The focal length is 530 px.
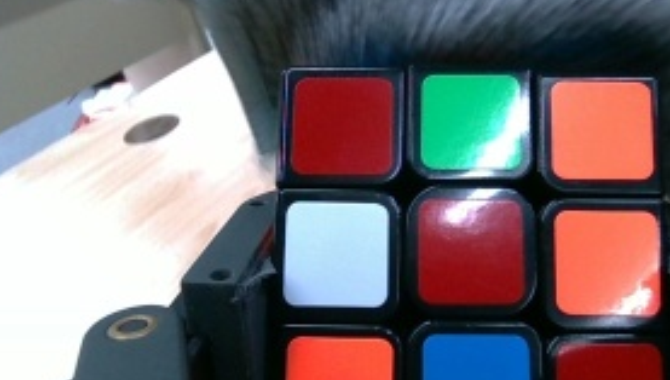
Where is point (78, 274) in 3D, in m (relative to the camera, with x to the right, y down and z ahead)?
(-0.151, 0.051, 0.327)

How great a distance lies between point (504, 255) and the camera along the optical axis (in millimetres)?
78

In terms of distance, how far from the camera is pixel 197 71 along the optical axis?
1.896 ft

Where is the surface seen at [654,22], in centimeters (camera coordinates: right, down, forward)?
(5.7, -3.0, 8.9)

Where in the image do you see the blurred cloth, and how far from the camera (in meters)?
[564, 10], 0.090 meters

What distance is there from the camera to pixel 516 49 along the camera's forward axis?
89 mm

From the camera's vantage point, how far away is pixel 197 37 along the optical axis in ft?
6.264

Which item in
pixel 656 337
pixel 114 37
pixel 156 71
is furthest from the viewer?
pixel 156 71

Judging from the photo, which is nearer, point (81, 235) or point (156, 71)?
point (81, 235)

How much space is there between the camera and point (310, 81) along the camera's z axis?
0.087 meters

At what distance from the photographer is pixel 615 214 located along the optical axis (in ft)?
0.251

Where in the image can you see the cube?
(472, 265)

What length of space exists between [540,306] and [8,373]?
284 mm

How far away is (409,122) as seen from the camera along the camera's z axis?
85mm

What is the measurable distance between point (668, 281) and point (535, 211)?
23 mm

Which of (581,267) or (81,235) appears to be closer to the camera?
(581,267)

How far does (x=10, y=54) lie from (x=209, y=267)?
1670mm

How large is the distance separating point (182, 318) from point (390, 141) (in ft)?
0.134

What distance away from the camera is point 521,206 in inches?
3.11
